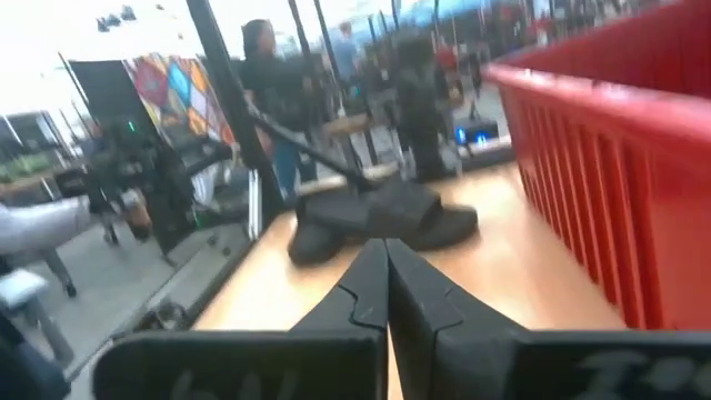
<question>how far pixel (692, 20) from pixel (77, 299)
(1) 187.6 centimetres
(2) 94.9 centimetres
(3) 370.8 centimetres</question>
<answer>(3) 370.8 centimetres</answer>
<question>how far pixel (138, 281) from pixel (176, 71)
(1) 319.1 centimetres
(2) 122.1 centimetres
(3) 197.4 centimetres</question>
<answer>(3) 197.4 centimetres</answer>
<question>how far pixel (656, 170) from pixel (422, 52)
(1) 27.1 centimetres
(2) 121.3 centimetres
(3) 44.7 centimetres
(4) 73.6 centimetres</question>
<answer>(3) 44.7 centimetres</answer>
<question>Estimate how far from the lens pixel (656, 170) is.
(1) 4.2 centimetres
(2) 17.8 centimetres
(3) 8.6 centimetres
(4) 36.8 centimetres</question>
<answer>(2) 17.8 centimetres</answer>
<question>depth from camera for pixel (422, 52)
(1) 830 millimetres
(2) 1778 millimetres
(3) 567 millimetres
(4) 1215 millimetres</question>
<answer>(3) 567 millimetres</answer>
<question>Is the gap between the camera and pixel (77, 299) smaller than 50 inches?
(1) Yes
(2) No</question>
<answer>(2) No</answer>
